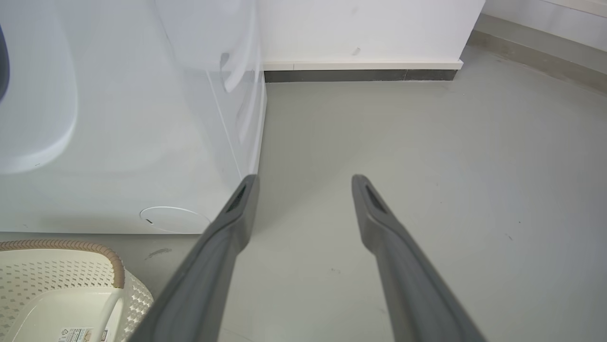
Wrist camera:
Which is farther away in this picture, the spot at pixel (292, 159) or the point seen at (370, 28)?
the point seen at (370, 28)
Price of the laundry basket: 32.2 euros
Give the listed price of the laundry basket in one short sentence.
The laundry basket costs 32.2 euros.
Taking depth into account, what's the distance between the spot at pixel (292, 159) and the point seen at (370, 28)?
18.8 inches
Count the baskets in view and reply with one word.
One
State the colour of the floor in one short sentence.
The floor is grey.
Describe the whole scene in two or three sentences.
A smooth grey floor stretches out between two dark grey gripper fingers. A large white appliance stands on the left, with part of a cream plastic basket in front of it at the lower left. A white surface with a dark strip beneath it is at the back.
